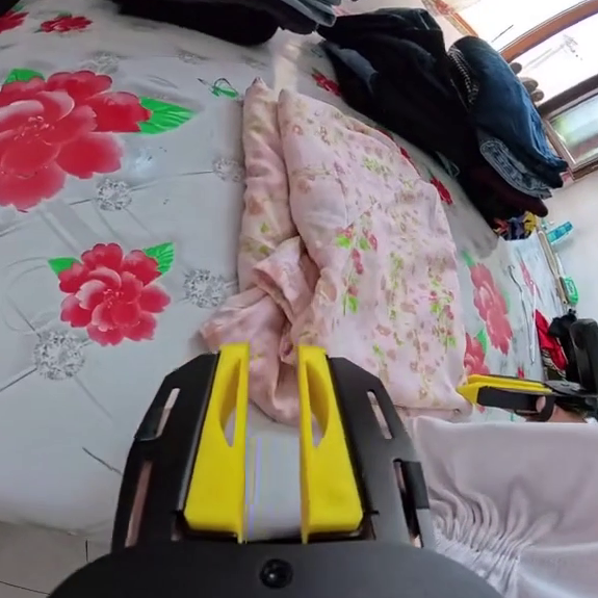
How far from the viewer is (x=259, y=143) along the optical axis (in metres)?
0.310

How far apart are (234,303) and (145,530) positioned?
0.198 meters

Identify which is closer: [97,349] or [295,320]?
[97,349]

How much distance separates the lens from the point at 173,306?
21.9 cm

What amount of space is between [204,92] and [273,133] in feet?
0.416

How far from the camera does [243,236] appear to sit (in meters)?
0.273

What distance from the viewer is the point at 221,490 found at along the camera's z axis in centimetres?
5.9

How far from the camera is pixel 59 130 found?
21.0 cm

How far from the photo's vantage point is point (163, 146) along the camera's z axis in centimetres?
26.8

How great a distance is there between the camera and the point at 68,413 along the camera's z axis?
14.5 cm

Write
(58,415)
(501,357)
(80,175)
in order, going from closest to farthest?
(58,415) → (80,175) → (501,357)

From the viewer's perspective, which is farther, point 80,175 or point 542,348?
point 542,348

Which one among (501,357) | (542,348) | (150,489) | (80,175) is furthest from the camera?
(542,348)

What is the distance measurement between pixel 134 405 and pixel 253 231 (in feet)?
0.589

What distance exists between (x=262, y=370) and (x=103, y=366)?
0.120 metres

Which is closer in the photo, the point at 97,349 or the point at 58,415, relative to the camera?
the point at 58,415

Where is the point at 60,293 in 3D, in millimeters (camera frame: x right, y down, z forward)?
(-174, -11, 173)

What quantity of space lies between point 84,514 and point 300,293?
0.782 ft

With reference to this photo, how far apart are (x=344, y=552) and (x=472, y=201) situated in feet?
3.115

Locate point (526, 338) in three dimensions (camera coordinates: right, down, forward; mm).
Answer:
(676, 89, 713)

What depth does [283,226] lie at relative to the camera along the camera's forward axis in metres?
0.277

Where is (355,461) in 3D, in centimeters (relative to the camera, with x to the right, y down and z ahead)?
(1.6, 4.3, 7.0)

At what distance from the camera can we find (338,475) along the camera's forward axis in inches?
2.58
